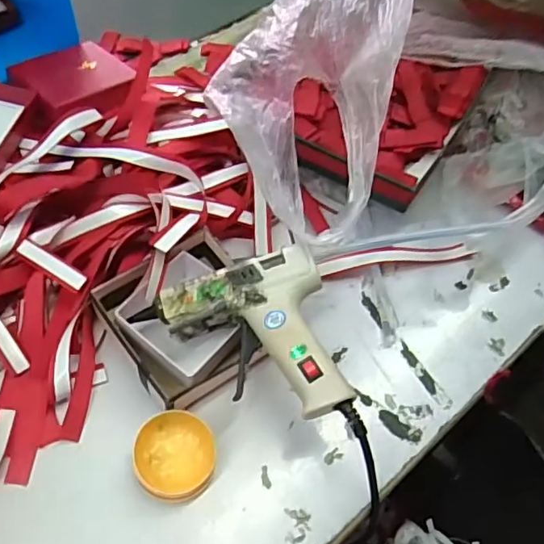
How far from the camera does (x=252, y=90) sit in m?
0.430

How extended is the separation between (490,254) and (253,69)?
24.7 centimetres

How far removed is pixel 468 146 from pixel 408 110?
6.2 centimetres

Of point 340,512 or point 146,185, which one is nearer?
point 340,512

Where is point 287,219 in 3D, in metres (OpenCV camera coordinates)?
(0.010, -0.036, 0.391)

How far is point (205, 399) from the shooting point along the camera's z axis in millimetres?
389

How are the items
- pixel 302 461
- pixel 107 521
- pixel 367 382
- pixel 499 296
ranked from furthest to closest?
pixel 499 296
pixel 367 382
pixel 302 461
pixel 107 521

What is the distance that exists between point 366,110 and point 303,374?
17.8 cm

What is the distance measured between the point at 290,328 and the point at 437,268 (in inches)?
6.93

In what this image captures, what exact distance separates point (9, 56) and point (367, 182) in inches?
15.43

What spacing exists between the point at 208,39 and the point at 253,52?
0.199 metres

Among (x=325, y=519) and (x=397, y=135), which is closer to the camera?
(x=325, y=519)

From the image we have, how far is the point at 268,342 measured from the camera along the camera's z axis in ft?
1.198

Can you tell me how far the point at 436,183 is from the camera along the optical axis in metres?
0.486

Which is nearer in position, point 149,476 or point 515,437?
point 149,476

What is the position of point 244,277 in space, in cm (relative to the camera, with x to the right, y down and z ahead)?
(-1.9, 0.4, 38.3)

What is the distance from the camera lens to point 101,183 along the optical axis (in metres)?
0.444

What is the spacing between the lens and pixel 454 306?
459 mm

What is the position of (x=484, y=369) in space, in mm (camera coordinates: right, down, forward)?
(159, 74, 430)

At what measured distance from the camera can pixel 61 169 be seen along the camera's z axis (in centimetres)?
44.2

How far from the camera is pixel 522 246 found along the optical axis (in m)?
0.495

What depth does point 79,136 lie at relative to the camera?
1.512ft

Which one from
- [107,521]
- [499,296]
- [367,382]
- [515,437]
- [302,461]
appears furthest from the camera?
[515,437]
